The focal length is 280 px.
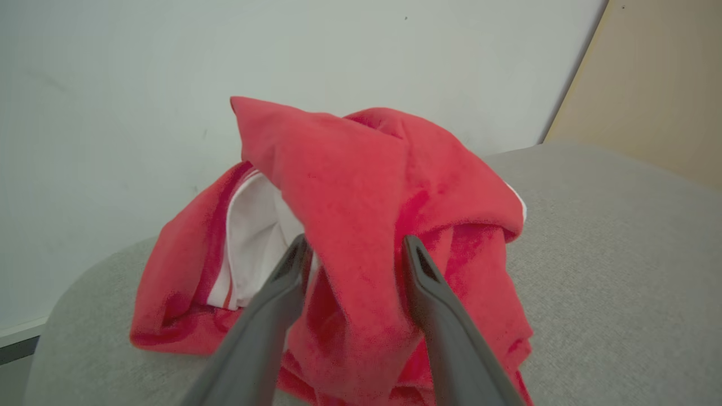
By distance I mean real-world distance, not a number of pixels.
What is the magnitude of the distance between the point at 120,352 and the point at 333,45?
475 millimetres

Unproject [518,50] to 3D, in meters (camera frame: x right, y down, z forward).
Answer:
(0.397, -0.436, 0.668)

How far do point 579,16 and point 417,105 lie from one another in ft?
1.853

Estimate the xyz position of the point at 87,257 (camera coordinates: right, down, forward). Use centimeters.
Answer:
(-43.1, 5.2, 41.8)

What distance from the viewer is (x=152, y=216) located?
0.439 m

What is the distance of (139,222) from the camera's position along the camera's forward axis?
43.3cm

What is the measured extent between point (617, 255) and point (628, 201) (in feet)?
0.471

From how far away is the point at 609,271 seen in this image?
212 millimetres

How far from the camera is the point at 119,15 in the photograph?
0.968 feet

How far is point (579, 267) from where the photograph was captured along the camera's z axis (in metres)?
0.215

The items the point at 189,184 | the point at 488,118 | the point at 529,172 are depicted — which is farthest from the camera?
the point at 488,118

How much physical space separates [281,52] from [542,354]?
1.558ft

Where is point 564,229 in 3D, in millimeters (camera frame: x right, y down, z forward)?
(198, 5, 259)

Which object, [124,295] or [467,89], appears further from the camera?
[467,89]

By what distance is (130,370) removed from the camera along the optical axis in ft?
0.474

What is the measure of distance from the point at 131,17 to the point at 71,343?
1.165ft

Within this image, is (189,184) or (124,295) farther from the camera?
(189,184)

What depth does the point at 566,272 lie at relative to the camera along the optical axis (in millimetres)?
210

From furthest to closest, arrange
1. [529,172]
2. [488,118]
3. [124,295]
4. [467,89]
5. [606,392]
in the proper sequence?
[488,118] > [467,89] > [529,172] > [124,295] > [606,392]

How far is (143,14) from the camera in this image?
306mm

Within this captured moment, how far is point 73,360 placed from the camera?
0.159m

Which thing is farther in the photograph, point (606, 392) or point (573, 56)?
point (573, 56)

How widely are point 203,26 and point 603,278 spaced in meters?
0.510
